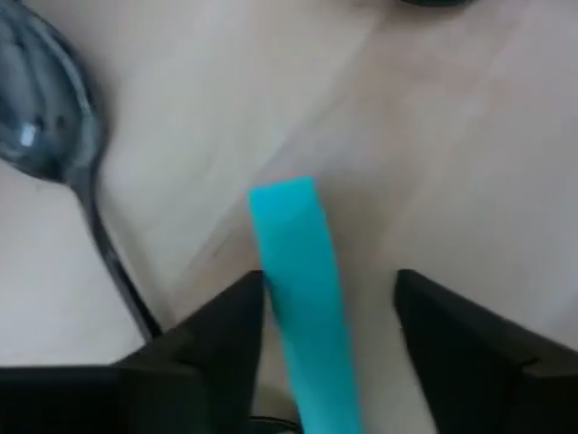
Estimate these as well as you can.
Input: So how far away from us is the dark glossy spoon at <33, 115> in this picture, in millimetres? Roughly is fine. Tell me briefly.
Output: The dark glossy spoon at <33, 115> appears at a camera distance of 96 millimeters.
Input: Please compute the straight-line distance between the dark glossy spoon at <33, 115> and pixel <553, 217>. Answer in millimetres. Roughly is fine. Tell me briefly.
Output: The dark glossy spoon at <33, 115> and pixel <553, 217> are 127 millimeters apart.
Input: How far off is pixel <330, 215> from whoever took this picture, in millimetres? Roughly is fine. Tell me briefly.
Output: Pixel <330, 215> appears at a camera distance of 97 millimeters.
